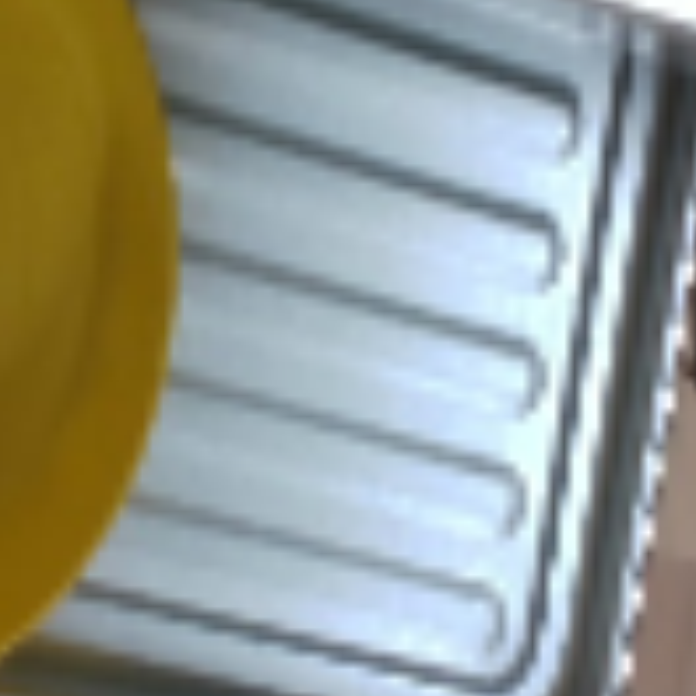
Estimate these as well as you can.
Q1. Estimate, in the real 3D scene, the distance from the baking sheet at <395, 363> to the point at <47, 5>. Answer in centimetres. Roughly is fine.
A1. approx 9 centimetres

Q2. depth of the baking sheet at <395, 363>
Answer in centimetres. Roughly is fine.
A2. That's 29 centimetres.

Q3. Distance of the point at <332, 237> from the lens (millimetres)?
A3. 289 millimetres from the camera.

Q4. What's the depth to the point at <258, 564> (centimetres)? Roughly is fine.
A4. It's 29 centimetres away.

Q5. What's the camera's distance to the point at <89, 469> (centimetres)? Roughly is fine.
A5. Close to 26 centimetres.

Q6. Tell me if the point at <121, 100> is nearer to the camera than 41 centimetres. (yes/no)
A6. Yes.

